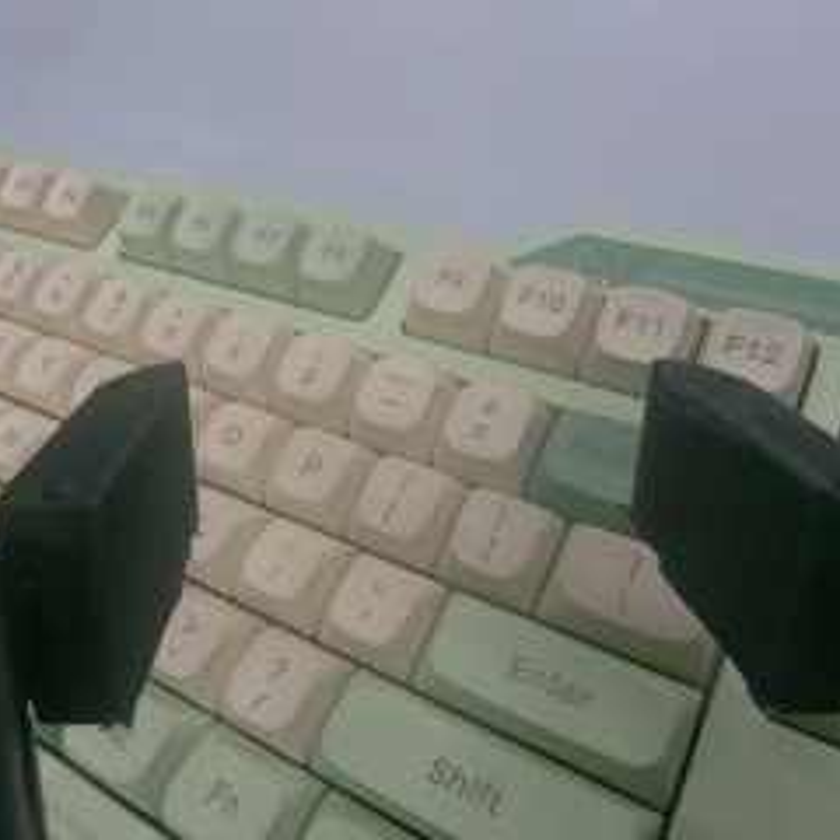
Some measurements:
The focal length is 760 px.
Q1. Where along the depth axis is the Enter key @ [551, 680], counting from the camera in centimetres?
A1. 11.5 cm

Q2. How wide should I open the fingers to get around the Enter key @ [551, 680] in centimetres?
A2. 1.7 cm

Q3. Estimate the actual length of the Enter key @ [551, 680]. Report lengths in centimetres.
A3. 3.9 cm

